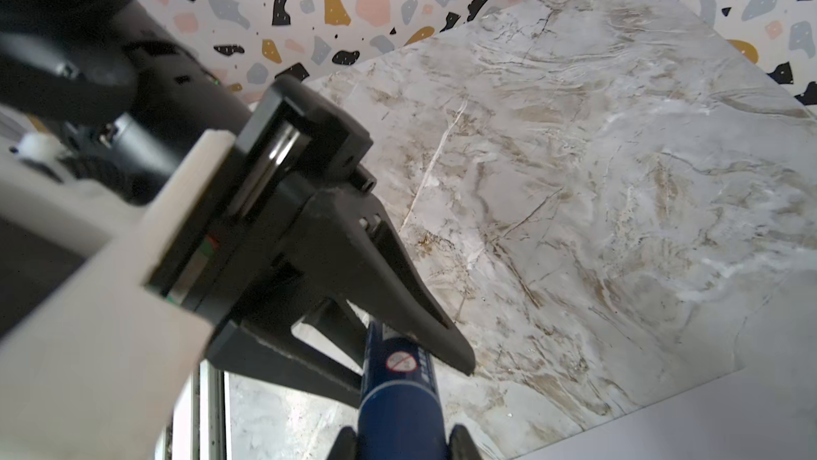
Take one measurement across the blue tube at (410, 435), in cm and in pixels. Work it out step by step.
Physical size ≈ 2.2 cm
Endpoints: (358, 431), (445, 438)
Size in pixels = √((445 - 358)² + (438 - 431)²) = 87 px
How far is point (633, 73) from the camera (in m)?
0.46
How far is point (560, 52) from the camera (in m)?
0.50
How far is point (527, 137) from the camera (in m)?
0.44
